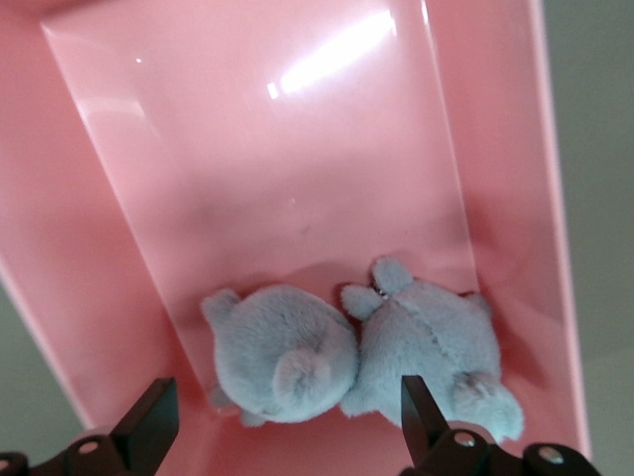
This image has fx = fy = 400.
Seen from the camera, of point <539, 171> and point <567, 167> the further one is point <567, 167>.
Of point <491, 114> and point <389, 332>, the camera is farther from point <389, 332>.
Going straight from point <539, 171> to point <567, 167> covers 0.111 m.
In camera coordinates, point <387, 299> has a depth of 0.258 m.
